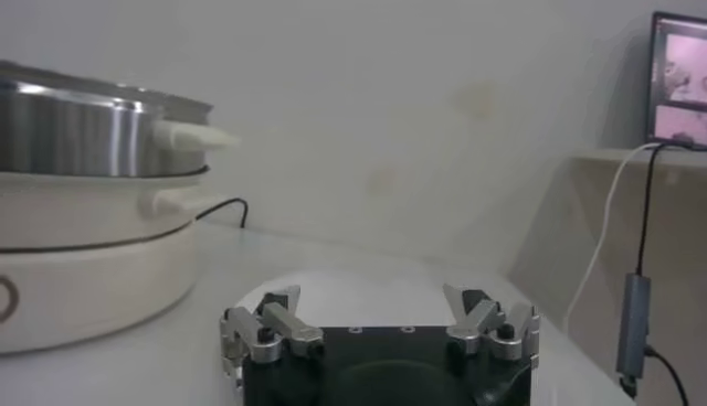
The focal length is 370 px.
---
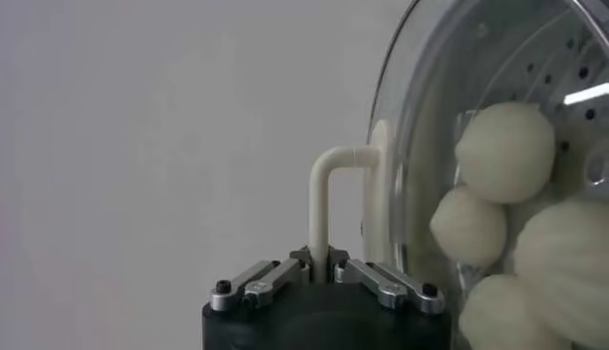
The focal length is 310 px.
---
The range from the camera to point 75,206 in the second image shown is 20.3 inches.
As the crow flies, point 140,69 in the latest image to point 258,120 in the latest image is 8.5 inches.
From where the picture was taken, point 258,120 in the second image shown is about 20.9 inches away.
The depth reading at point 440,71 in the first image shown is 26.3 inches.
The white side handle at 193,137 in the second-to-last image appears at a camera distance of 12.4 inches.
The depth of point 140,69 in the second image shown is 20.6 inches.
